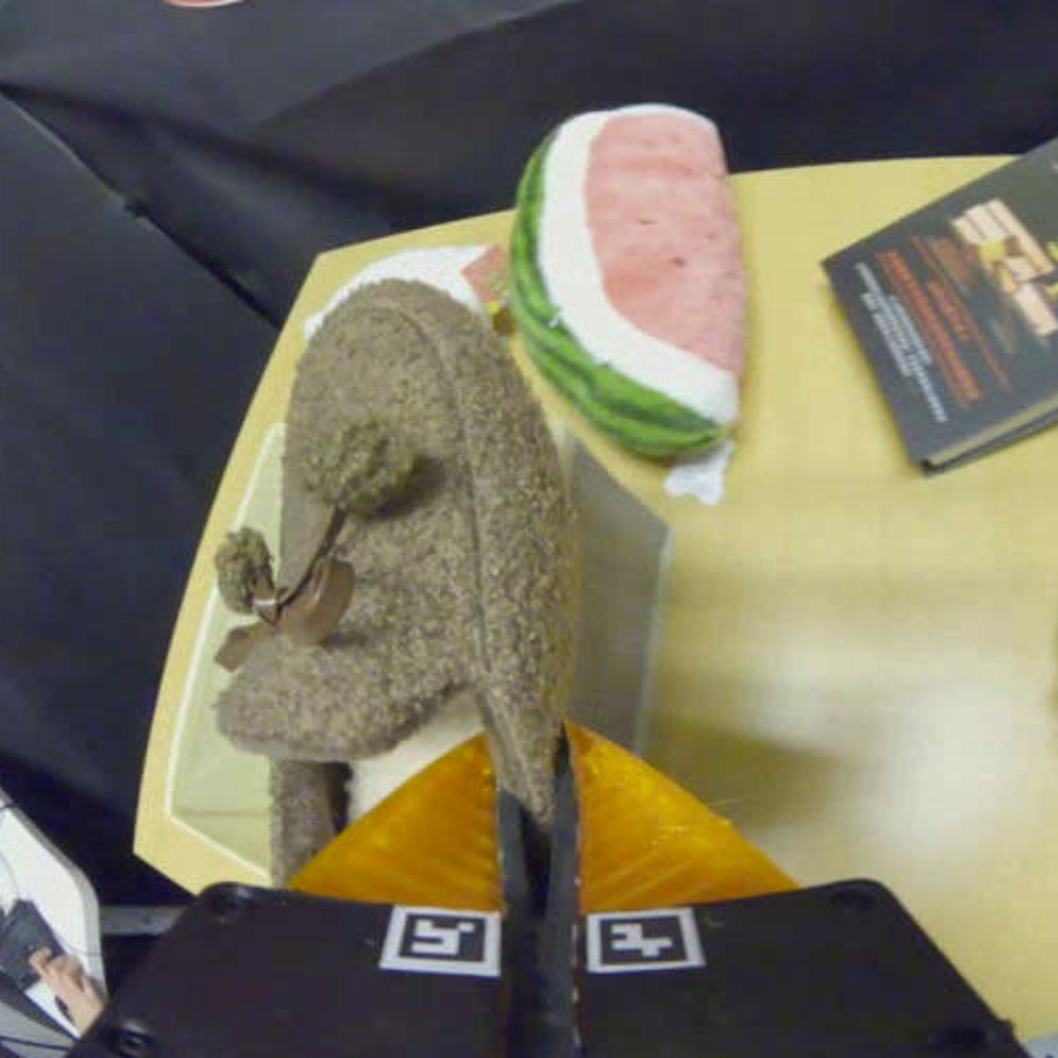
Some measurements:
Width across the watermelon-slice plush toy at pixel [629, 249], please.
14.3 cm
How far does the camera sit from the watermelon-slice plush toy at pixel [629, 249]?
37.6 cm
